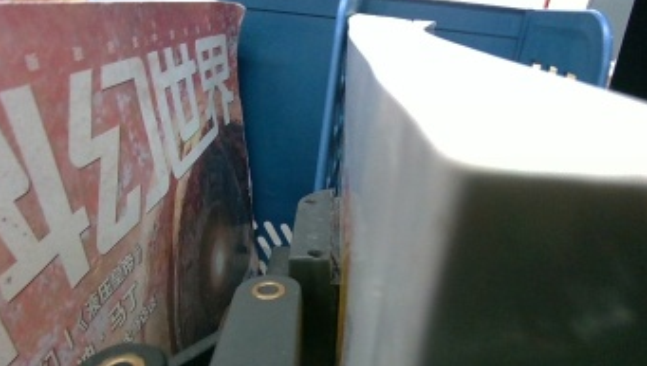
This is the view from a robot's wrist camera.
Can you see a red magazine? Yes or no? yes
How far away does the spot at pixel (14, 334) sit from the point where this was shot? 0.070 m
